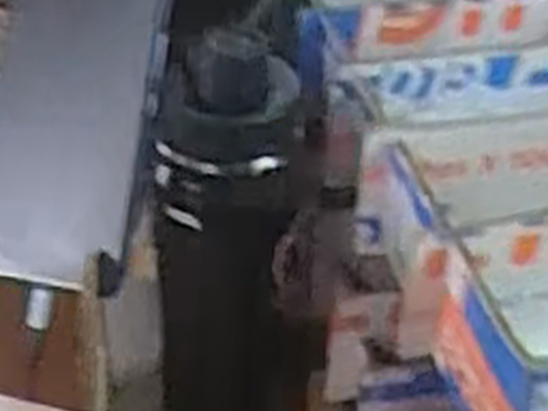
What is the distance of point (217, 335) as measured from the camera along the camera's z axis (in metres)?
0.716

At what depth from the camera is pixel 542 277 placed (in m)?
0.562

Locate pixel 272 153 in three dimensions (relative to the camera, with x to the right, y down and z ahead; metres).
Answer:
(0.000, -0.024, 0.589)

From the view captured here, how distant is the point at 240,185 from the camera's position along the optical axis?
62.3 cm

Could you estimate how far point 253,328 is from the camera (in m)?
0.701

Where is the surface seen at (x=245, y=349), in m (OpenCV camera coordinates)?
(-0.016, 0.081, 0.716)

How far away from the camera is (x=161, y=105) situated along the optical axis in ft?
1.951

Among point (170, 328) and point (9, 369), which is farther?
point (170, 328)

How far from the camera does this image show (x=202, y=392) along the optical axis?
75.4 centimetres

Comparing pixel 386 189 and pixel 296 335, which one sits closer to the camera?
pixel 386 189

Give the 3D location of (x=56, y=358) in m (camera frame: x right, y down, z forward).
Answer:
(-0.102, 0.072, 0.606)

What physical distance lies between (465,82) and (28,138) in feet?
2.152

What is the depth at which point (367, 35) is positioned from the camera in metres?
0.689

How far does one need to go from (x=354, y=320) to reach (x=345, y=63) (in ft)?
0.418

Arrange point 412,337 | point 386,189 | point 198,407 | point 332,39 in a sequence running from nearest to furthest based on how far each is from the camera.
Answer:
point 412,337 → point 386,189 → point 332,39 → point 198,407

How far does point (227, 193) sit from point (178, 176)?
1.09 inches

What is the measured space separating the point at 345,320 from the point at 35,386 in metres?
0.155

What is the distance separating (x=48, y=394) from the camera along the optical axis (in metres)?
0.595

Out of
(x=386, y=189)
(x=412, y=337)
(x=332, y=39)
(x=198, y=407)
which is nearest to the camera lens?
(x=412, y=337)

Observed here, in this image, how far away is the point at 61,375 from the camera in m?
0.598

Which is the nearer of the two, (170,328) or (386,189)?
(386,189)

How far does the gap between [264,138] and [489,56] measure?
134 mm

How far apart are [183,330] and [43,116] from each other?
502 mm
